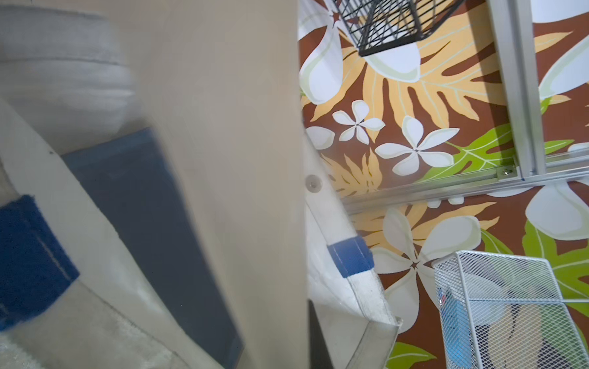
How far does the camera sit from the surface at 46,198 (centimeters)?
The camera is 10.3 cm from the surface at 46,198.
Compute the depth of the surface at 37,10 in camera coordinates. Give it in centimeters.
Roughly 8.0 cm from the viewpoint.
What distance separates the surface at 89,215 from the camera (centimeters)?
Somewhere near 12.0 cm.
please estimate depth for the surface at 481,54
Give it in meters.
I'd say 0.289 m.
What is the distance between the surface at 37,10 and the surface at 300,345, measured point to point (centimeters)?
Best guess: 13.9 cm.
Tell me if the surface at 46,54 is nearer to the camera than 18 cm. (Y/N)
Y
